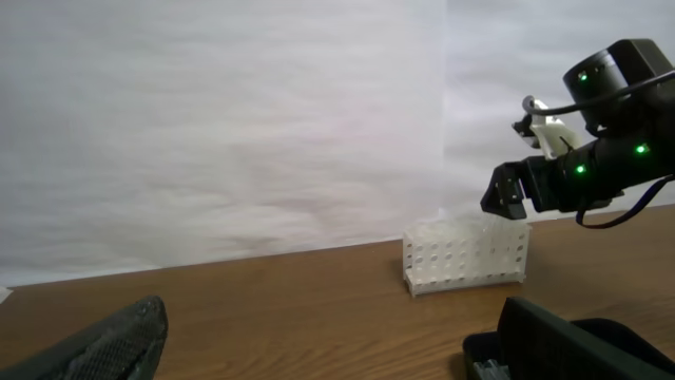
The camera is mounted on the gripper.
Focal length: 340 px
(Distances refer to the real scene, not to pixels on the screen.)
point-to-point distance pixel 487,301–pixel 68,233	28.0 inches.
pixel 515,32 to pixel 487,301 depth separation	3.7 inches.
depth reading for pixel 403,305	19.7 inches.
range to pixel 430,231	20.5 inches.
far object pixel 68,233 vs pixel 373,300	Pixel 68,233.
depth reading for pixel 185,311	20.5 inches.
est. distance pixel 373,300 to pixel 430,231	5.3 inches.
